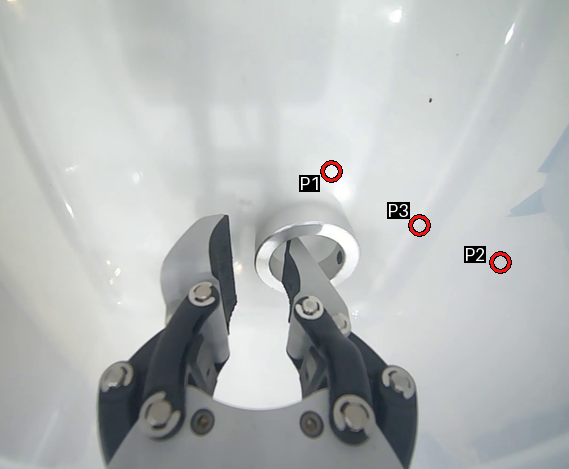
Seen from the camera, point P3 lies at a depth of 129 mm.
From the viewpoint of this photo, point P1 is 108 mm away.
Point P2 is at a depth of 154 mm.
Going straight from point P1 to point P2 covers 122 mm.
